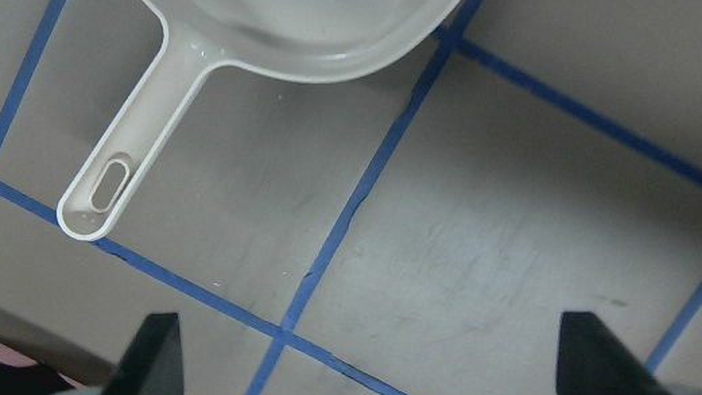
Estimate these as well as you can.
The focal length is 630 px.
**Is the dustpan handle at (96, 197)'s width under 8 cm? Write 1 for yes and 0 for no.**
1

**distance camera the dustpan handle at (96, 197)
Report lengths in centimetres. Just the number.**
34.9

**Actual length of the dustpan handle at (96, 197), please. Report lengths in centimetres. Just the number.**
13.0

